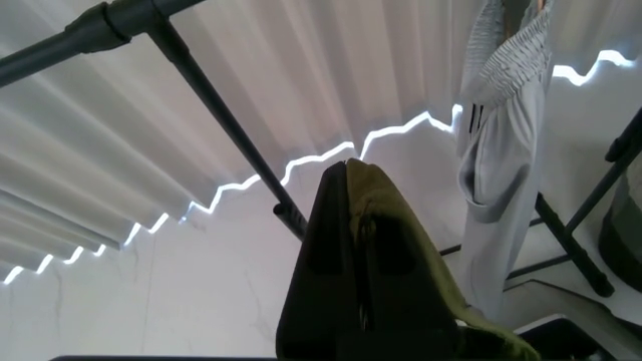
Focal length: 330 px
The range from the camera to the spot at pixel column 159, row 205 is 1.555 metres.
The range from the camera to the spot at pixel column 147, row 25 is 0.298 metres.
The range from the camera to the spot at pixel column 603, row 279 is 0.990 metres.
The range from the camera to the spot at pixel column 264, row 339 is 1.215 metres.
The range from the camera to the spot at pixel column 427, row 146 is 1.452 metres.
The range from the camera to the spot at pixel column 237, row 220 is 1.532 metres.
